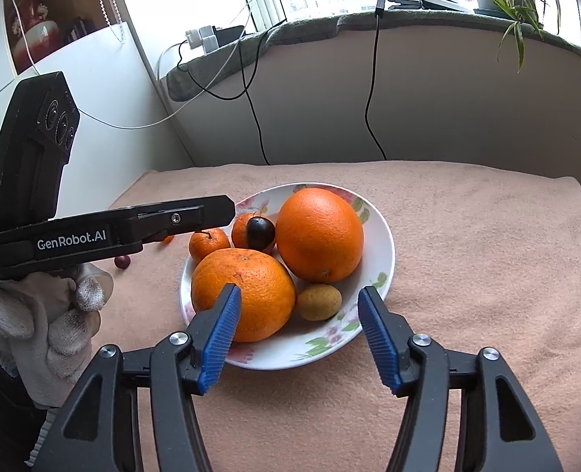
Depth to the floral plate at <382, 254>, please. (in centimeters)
17.2 centimeters
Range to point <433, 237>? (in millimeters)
198 millimeters
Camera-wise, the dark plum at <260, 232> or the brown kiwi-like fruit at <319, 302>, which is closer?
The brown kiwi-like fruit
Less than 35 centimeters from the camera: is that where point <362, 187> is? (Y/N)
Y
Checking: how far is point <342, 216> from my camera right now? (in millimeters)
166 millimeters
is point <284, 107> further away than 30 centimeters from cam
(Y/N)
Y
